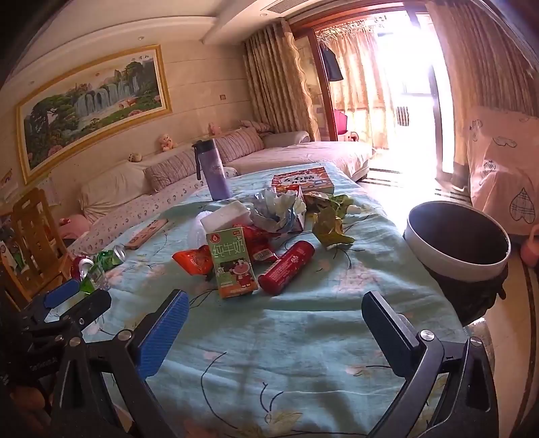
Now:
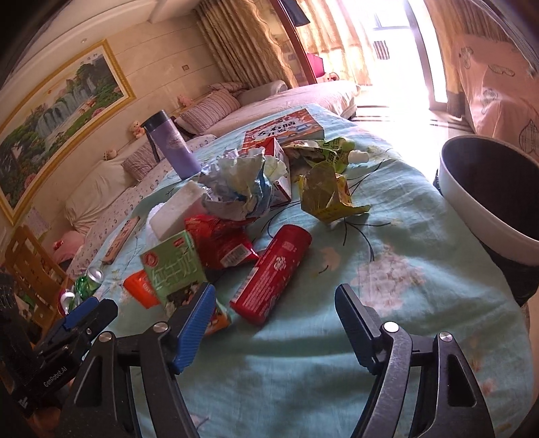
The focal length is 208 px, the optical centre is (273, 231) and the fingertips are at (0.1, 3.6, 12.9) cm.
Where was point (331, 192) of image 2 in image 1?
[331, 228]
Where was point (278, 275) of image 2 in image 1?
[293, 265]
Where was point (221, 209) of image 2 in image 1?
[262, 222]
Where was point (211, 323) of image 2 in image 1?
[245, 285]
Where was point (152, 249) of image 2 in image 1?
[216, 233]
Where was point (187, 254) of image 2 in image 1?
[240, 240]
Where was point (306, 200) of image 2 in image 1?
[315, 229]
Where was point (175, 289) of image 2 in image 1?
[227, 260]
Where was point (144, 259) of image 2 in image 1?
[209, 237]
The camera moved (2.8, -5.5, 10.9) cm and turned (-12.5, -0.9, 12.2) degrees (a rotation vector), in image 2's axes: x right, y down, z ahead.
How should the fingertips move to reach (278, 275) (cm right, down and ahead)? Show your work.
Match in image 1: (293, 265)
Lens distortion: small
Without the rotation = (293, 265) rotated by (12.5, 0.9, -12.2) degrees = (298, 214)
Parallax in y = 214 - 275 = -61 px
Pixels from centre = 214 - 231 = -17 px
Depth = (focal length × move down - pixels from centre × move ahead) / parallax = (208 × (-5.5) - (-17) × 10.9) / (-61) = (-1144 - (-185.3)) / (-61) = -958.7 / (-61) = 15.7 cm
Right of the camera = (x - centre x) × depth / focal length = (278 - 273) × 15.7 / 208 = 0.4 cm
Down from the camera = (y - centre y) × depth / focal length = (275 - 231) × 15.7 / 208 = 3.3 cm
Offset = (right, down, depth) - fingertips = (0.4, 3.3, 15.7) - (0.1, 3.6, 12.9) = (0.3, -0.3, 2.8) cm
If I closed now, would that point be between the fingertips? no
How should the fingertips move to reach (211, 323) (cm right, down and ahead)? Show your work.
Match in image 1: (245, 285)
Lens distortion: too large to triangulate
Depth by eye ≈ 14.7 cm
Right of the camera ≈ -4.9 cm
Down from the camera ≈ 7.3 cm
Offset = (right, down, depth) - fingertips = (-4.9, 7.3, 14.7) - (0.1, 3.6, 12.9) = (-5.0, 3.7, 1.8) cm
If I closed now, would that point be between the fingertips? no
